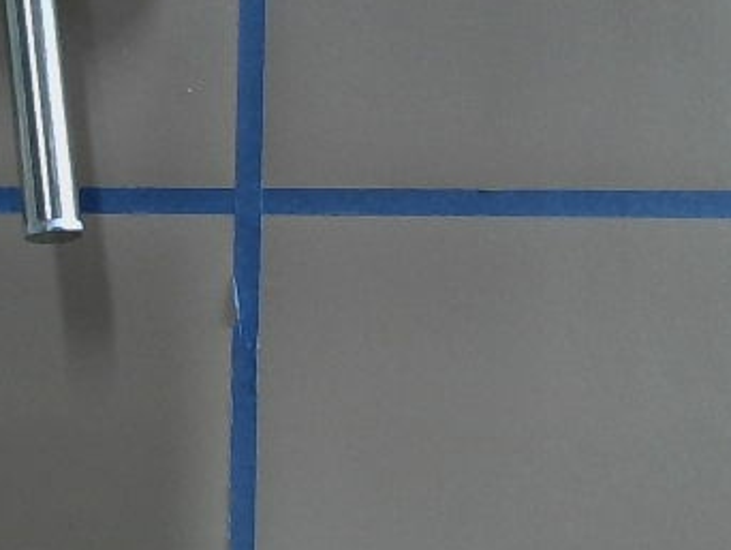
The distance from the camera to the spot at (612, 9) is 37.6 centimetres.
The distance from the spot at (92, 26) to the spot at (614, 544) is 27.1 centimetres.
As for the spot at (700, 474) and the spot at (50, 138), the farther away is the spot at (700, 474).
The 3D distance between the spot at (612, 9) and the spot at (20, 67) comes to 21.3 centimetres.
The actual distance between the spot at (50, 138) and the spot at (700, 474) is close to 25.7 centimetres.
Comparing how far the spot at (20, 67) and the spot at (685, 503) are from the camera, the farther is the spot at (685, 503).
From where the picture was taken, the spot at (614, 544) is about 36.7 centimetres away.
